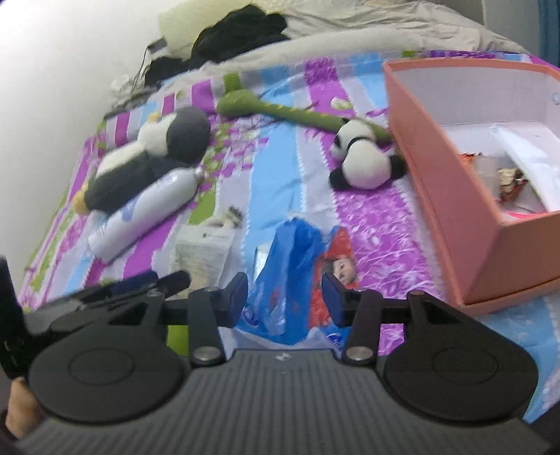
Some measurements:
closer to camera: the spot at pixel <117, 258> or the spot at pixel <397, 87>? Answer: spot at pixel <397, 87>
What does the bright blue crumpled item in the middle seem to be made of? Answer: It seems to be made of soft fabric.
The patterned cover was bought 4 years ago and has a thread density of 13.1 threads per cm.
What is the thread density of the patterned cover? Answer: The patterned cover has a thread density of 13.1 threads per cm.
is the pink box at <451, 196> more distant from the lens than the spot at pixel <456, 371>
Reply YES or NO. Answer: YES
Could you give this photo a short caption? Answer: A black gripper reaches over a colourful patterned cover scattered with assorted items and an open box.
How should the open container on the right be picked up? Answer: Keep it level, supporting both sides.
